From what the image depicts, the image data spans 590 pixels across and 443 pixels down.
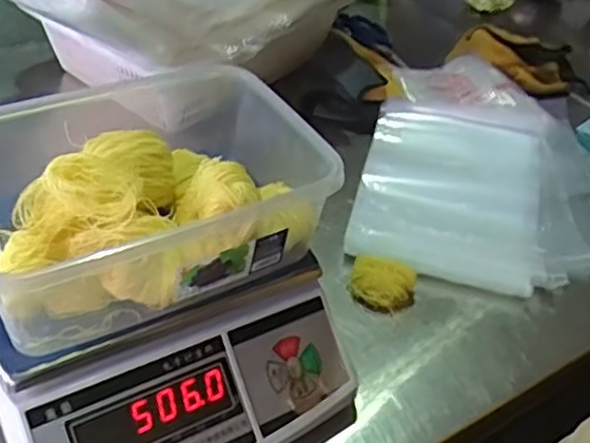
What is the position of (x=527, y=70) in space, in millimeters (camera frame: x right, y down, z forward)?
(354, -231, 1056)

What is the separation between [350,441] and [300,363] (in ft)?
0.27

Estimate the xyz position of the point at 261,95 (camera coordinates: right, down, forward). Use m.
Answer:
(-0.029, -0.109, 0.591)

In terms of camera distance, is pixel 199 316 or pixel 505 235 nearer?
pixel 199 316

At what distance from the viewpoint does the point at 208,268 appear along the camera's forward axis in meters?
0.49

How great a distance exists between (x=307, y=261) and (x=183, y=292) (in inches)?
4.87

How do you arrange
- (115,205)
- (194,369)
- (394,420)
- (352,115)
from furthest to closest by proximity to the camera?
1. (352,115)
2. (394,420)
3. (194,369)
4. (115,205)

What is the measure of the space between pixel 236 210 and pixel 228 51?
316 mm

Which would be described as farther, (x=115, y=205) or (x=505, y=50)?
(x=505, y=50)

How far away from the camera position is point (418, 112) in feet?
3.10

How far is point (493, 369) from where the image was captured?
66.0 centimetres

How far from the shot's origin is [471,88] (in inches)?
39.22

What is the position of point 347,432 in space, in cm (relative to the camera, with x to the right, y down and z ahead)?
(4.5, 18.3, 59.5)

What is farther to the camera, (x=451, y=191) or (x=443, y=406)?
(x=451, y=191)

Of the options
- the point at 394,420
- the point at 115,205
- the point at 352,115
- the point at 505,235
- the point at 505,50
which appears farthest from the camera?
the point at 505,50

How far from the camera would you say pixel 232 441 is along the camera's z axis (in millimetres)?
530

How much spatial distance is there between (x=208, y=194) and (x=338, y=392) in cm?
20.6

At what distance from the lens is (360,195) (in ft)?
2.72

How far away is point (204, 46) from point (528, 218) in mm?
427

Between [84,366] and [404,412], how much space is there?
284mm

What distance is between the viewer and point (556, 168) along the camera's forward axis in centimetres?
86.9

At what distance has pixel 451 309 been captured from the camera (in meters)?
0.71

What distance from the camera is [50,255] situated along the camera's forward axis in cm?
48.1
